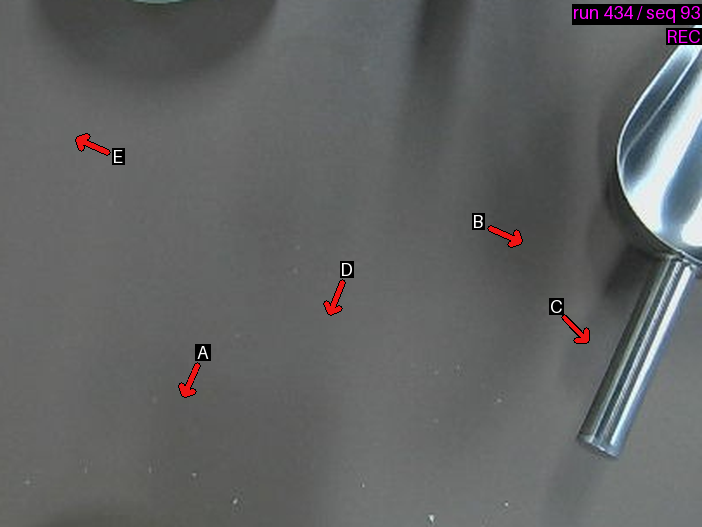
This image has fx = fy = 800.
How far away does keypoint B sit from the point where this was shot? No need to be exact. 0.41m.
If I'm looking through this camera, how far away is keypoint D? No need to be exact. 0.41m.
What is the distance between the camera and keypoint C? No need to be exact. 0.41m.
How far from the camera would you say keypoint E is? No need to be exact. 0.42m.
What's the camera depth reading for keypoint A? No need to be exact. 0.40m.
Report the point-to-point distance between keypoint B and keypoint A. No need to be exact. 0.19m.
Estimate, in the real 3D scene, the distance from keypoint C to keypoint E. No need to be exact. 0.28m.
